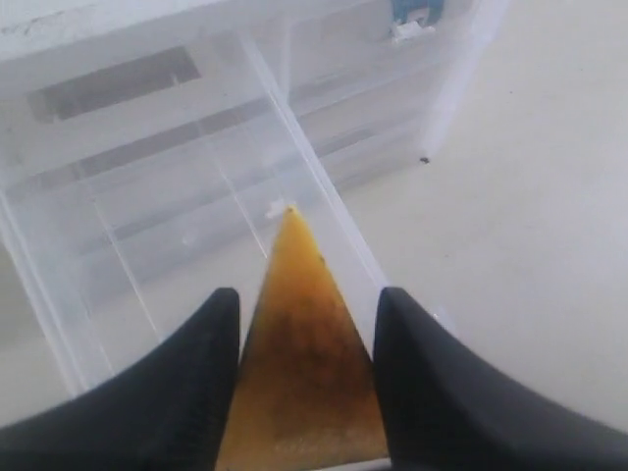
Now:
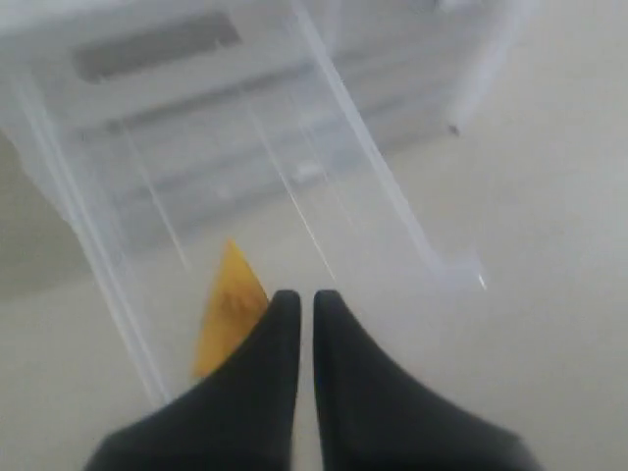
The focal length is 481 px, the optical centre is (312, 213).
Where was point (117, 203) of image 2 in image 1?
[75, 253]
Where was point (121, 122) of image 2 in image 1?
[73, 169]
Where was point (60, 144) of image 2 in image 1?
[7, 196]
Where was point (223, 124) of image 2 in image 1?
[184, 164]
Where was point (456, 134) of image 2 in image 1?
[427, 162]
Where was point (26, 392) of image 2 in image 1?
out of view
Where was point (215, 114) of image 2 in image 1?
[175, 155]
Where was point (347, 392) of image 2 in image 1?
on the gripper
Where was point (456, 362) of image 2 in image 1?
hidden
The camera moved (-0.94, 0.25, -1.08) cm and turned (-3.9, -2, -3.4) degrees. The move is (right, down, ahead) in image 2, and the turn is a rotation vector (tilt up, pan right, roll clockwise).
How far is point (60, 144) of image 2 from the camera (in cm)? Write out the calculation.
Match in image 1: (7, 196)
Lens distortion: small
With the camera's turn undone = (7, 196) rotated by (3.9, 2, 3.4) degrees = (31, 146)
Parallax in x = 31 - 60 = -29 px
Pixels from centre = 31 - 312 = -281 px
Depth = (focal length * move right - pixels from centre * move ahead) / parallax = (481 * (-0.94) - (-281) * (-1.08)) / (-29) = (-452.14 - 303.48) / (-29) = -755.62 / (-29) = 26.1 cm
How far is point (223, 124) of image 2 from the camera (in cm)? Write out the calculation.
Match in image 1: (184, 164)
Lens distortion: small
With the camera's turn undone = (184, 164) rotated by (3.9, 2, 3.4) degrees = (205, 124)
Parallax in x = 205 - 223 = -18 px
Pixels from centre = 205 - 312 = -107 px
Depth = (focal length * move right - pixels from centre * move ahead) / parallax = (481 * (-0.94) - (-107) * (-1.08)) / (-18) = (-452.14 - 115.56) / (-18) = -567.7 / (-18) = 31.5 cm
